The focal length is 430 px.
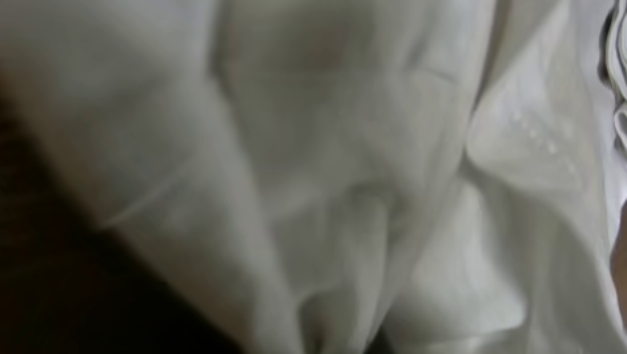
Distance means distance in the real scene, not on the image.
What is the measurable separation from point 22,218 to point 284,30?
0.190 feet

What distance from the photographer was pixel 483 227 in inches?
5.47

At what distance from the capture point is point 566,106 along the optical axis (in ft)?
0.509

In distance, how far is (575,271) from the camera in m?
0.152

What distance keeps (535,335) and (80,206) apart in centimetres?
15.4

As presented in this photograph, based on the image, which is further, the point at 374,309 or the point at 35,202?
the point at 374,309

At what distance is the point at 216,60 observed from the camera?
0.082 meters

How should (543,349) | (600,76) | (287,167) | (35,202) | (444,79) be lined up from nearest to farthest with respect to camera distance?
(35,202)
(287,167)
(444,79)
(543,349)
(600,76)

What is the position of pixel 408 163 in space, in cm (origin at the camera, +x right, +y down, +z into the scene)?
(2.6, -0.4, 11.6)

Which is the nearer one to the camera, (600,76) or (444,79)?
(444,79)

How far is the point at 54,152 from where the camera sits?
6.9 cm

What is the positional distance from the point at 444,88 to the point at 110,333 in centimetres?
10.1

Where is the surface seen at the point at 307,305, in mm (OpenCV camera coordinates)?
(-1, 29, 98)

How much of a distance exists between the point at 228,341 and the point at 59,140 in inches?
1.97

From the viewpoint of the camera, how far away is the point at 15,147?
66 mm

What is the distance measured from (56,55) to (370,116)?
0.066 m

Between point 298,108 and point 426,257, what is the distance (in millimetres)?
59

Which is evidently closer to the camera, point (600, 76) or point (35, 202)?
point (35, 202)

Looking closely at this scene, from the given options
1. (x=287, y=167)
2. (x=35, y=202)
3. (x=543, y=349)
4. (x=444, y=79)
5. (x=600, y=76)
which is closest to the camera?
(x=35, y=202)

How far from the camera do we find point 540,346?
0.154 metres

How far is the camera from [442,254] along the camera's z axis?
0.418 feet

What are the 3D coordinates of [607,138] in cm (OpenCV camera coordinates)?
(13.5, -1.8, 19.0)

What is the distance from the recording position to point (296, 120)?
9.6cm
